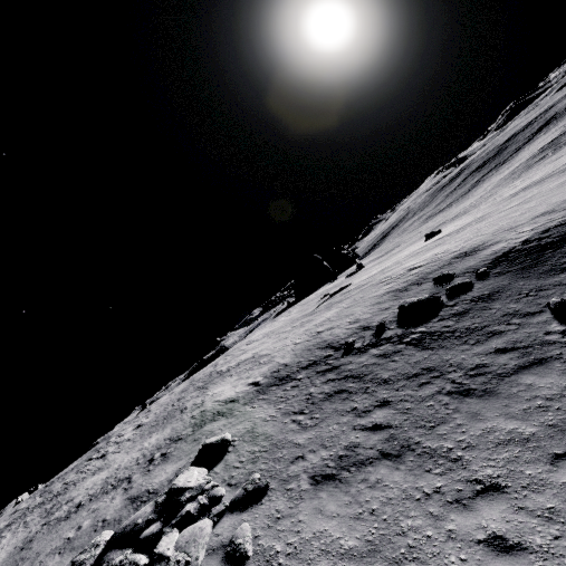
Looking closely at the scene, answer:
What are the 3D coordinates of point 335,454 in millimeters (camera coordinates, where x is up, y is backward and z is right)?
(-4512, -9800, 1359)

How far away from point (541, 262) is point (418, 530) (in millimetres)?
11792

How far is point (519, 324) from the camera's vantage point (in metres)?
11.3

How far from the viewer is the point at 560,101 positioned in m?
75.0

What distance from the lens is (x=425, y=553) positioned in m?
6.29

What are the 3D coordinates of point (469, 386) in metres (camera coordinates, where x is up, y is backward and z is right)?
(-2.69, -9.74, 4.85)

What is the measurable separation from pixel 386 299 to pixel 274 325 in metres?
25.2

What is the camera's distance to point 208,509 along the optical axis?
9983 mm

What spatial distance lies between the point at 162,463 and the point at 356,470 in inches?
372

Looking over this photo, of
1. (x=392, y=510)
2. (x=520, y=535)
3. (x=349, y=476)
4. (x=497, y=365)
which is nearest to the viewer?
(x=520, y=535)

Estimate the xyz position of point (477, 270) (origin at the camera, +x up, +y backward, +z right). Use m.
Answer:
(0.58, -16.44, 8.71)

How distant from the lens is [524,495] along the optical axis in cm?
643

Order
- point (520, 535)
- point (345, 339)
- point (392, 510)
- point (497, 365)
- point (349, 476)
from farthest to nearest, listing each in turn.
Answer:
1. point (345, 339)
2. point (497, 365)
3. point (349, 476)
4. point (392, 510)
5. point (520, 535)

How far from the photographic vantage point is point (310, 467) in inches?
385

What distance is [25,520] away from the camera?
64.3 ft

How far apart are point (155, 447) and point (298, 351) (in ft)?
28.3

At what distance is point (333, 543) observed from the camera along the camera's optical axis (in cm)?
727

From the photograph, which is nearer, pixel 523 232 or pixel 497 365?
pixel 497 365

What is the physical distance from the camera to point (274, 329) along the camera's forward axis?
38.1 meters

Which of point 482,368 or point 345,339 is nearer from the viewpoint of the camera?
point 482,368

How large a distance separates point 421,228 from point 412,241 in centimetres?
1494

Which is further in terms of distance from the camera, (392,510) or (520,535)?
(392,510)

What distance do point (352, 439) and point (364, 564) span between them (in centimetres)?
357
